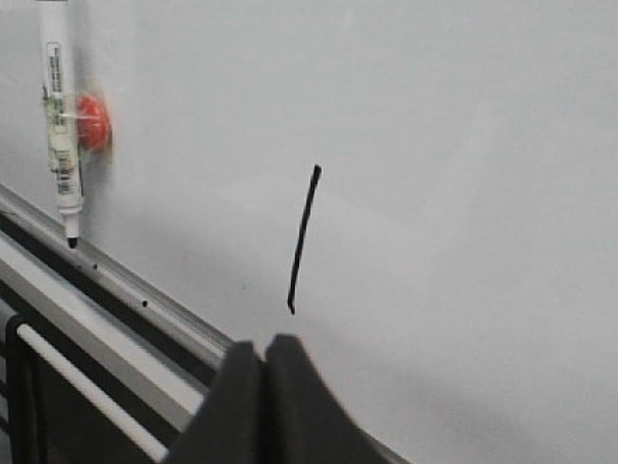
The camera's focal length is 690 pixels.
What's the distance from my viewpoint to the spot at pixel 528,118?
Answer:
Around 8.2 inches
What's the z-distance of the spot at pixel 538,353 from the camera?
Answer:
Around 8.9 inches
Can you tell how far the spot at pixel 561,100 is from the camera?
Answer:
Around 7.9 inches
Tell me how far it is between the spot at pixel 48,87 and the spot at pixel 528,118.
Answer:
Around 9.4 inches
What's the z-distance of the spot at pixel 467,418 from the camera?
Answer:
Around 9.9 inches
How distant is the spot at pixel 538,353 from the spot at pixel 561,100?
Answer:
Around 3.2 inches
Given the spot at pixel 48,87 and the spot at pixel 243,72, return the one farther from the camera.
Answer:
The spot at pixel 48,87
